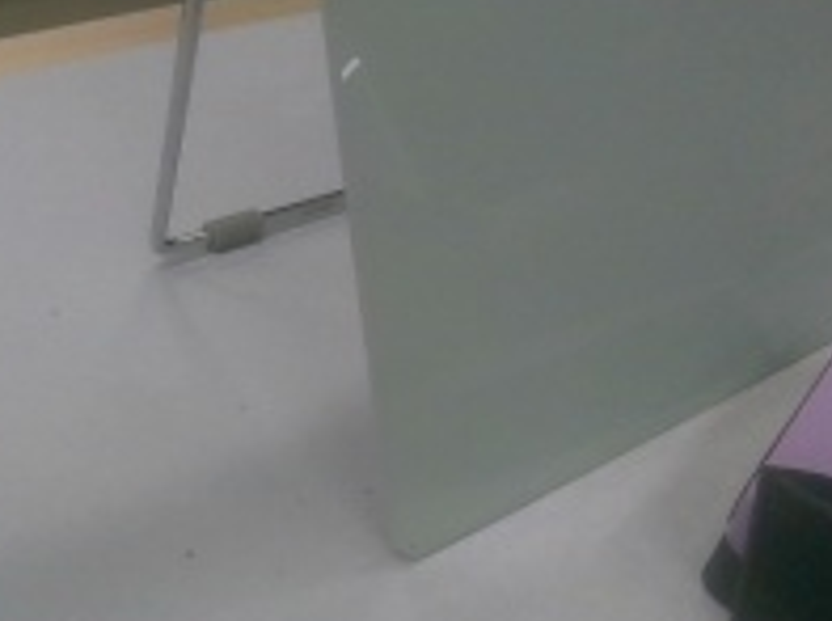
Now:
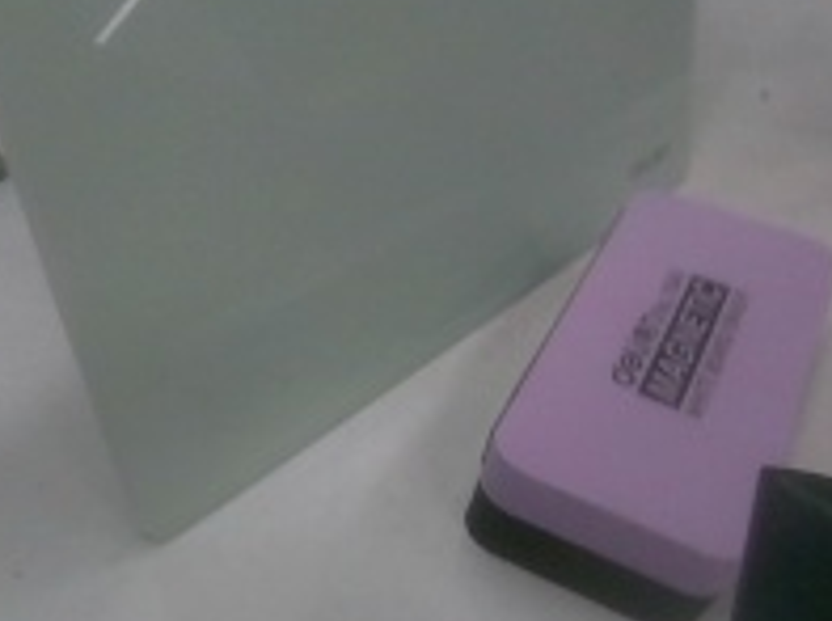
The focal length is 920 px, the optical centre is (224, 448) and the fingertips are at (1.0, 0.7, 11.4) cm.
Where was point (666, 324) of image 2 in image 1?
out of view
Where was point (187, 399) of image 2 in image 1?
[455, 428]
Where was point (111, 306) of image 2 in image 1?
[409, 333]
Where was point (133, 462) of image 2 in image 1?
[402, 479]
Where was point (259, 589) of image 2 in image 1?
[501, 613]
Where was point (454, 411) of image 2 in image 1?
[689, 477]
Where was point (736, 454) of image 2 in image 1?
out of view
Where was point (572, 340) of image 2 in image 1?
[822, 416]
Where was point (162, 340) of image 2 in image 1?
[444, 370]
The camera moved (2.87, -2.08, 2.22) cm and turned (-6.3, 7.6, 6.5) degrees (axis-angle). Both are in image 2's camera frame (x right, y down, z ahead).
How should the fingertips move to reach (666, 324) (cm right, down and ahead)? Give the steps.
In image 1: out of view, so can't triangulate
Estimated depth: about 19.9 cm
Right of the camera = (x - centre x) * depth / focal length = (666 - 224) * 19.9 / 920 = 9.6 cm
Down from the camera = (y - centre y) * depth / focal length = (324 - 448) * 19.9 / 920 = -2.7 cm
Offset = (right, down, depth) - fingertips = (9.6, -2.7, 19.9) - (1.0, 0.7, 11.4) = (8.6, -3.4, 8.5) cm
Between the fingers? no
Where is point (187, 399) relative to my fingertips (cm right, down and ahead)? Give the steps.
In image 1: (455, 428)
Lens distortion: small
With the camera's turn undone = (455, 428) rotated by (6.3, -7.6, -6.5) degrees = (321, 309)
Disparity in x = 321 - 187 = 134 px
Pixels from centre = 321 - 224 = 97 px
Depth = (focal length * move right - pixels from centre * move ahead) / disparity = (920 * 2.87 - 97 * 2.22) / 134 = (2640.4 - 215.34) / 134 = 2425.06 / 134 = 18.1 cm
Right of the camera = (x - centre x) * depth / focal length = (187 - 224) * 18.1 / 920 = -0.7 cm
Down from the camera = (y - centre y) * depth / focal length = (399 - 448) * 18.1 / 920 = -1.0 cm
Offset = (right, down, depth) - fingertips = (-0.7, -1.0, 18.1) - (1.0, 0.7, 11.4) = (-1.7, -1.7, 6.7) cm
Between the fingers? no
